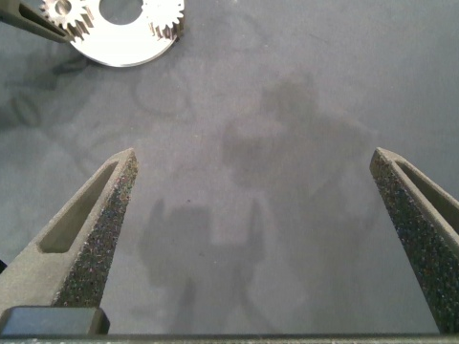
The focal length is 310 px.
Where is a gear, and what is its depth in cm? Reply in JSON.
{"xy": [164, 27], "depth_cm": 31.9}
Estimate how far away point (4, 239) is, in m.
0.312
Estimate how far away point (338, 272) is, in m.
0.342
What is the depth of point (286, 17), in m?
0.364
